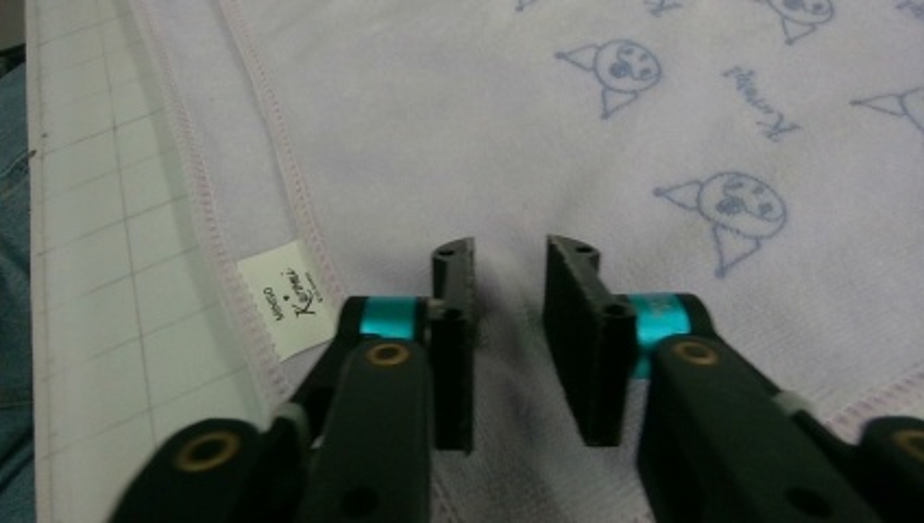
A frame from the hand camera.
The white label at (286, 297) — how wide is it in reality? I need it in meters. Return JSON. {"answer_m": 0.015}
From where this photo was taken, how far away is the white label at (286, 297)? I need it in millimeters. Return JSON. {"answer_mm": 123}
